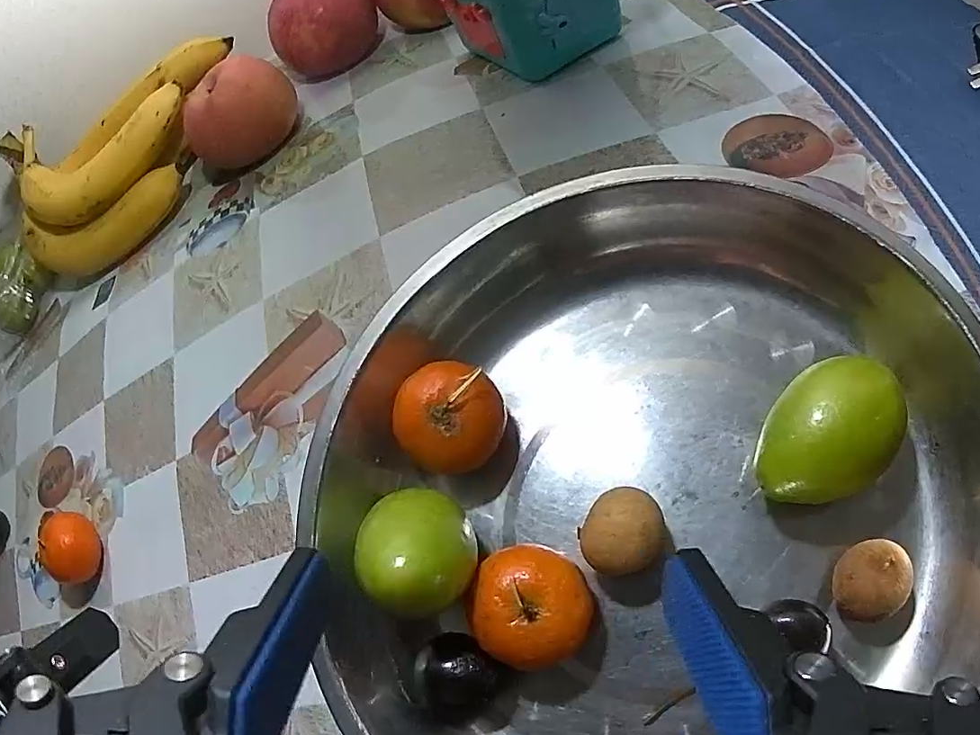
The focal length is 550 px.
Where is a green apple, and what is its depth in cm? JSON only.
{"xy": [415, 552], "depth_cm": 13.8}
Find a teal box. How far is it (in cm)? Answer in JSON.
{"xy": [542, 2], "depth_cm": 20.2}
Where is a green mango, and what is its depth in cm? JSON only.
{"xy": [831, 428], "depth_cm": 12.9}
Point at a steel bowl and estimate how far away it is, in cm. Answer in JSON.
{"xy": [676, 180], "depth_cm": 16.8}
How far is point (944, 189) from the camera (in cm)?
16.6
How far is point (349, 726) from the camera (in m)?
0.144
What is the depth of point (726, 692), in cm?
7.2
